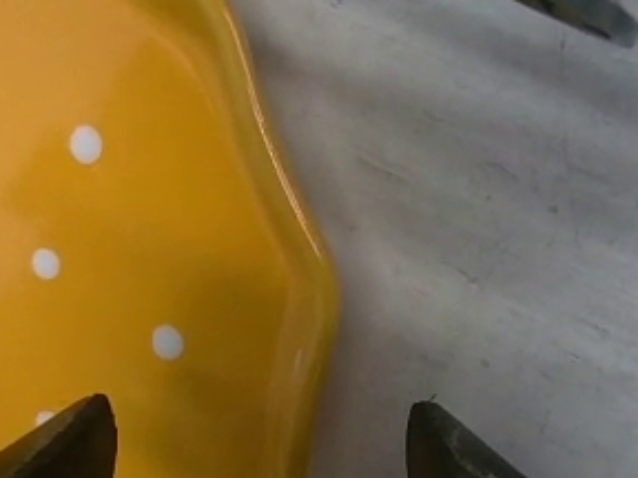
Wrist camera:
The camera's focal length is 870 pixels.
In this image, the depth of pixel (x=233, y=448) is roughly 0.169 metres.
Pixel (x=187, y=180) sits 0.164 metres from the camera.
From the lens, pixel (x=21, y=102) is about 0.176 metres away.
The vector from pixel (x=382, y=295) to pixel (x=233, y=448) has a length of 0.043 metres.
The z-distance from the camera to pixel (x=335, y=21) is 0.159 metres.
Looking through the camera, pixel (x=481, y=260) is about 0.155 metres away.
The distance from the camera to pixel (x=382, y=295) comes out to 0.163 metres.
